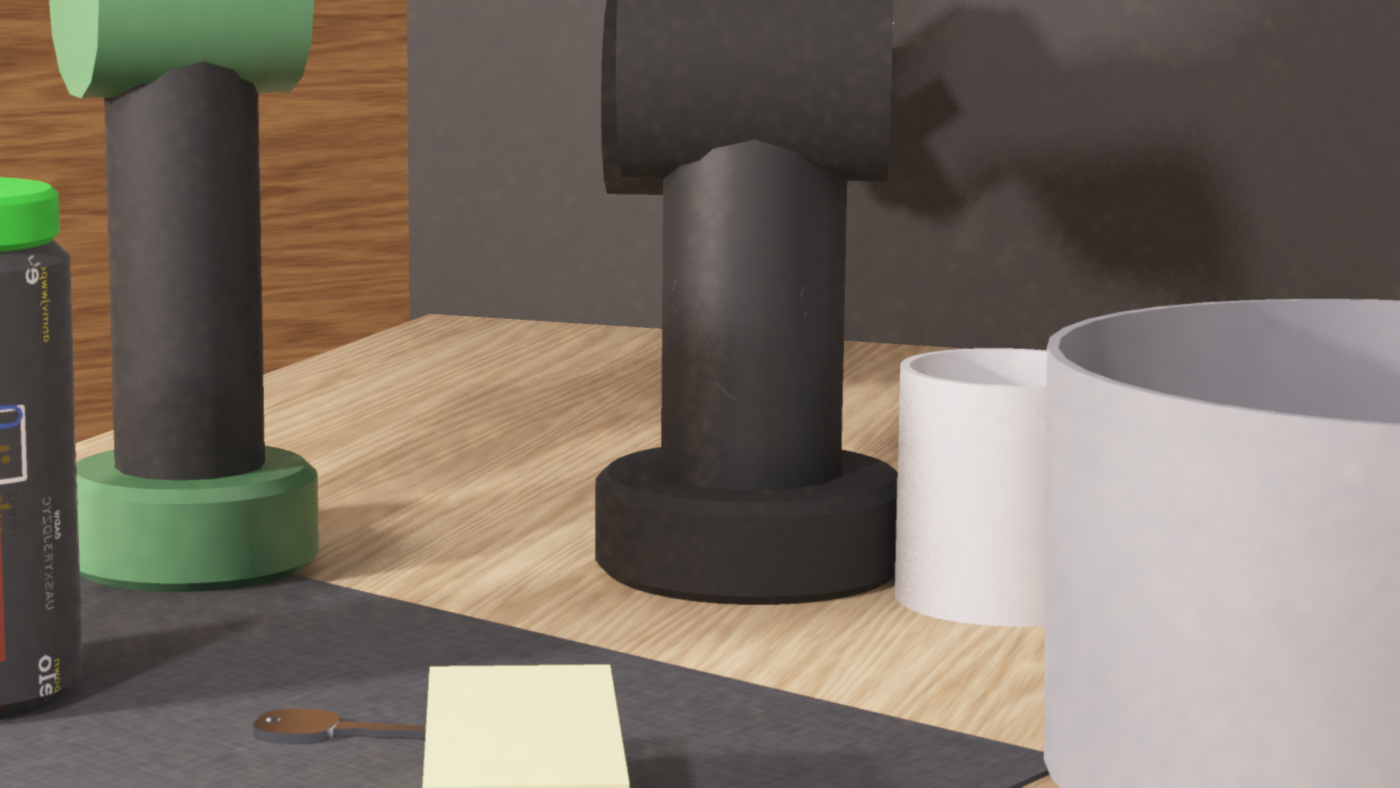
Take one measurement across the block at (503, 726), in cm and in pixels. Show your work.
Physical span ≈ 4.8 cm
Edges: (427, 726), (619, 726)
Span in pixels = 619 − 427 = 192 px
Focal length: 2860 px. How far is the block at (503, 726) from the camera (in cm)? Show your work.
Distance = focal length × physical span ÷ span in pixels = 2860 × 4.8 ÷ 192 = 71.5 cm
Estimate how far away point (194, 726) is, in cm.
80.9
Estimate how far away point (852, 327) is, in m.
1.471
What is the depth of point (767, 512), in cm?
94.5
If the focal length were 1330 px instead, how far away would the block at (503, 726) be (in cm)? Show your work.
Distance = focal length × physical span ÷ span in pixels = 1330 × 4.8 ÷ 192 = 33.2 cm
